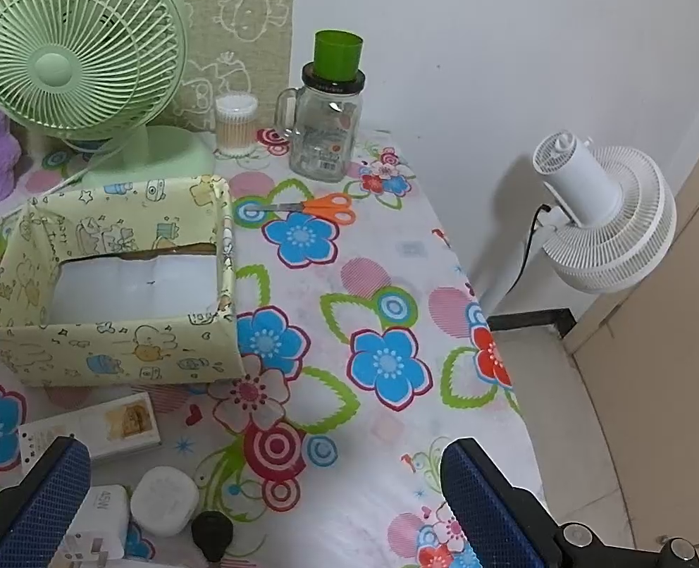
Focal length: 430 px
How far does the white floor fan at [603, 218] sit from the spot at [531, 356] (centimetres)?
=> 83.6
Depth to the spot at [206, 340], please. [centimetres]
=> 28.6
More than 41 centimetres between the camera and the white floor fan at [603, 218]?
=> yes
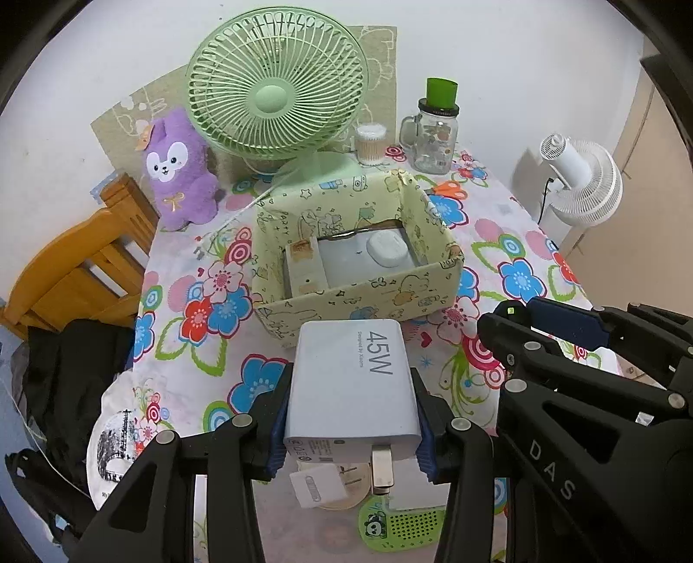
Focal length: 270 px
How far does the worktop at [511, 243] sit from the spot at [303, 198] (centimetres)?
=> 32.0
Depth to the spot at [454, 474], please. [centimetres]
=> 6.0
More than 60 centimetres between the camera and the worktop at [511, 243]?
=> no
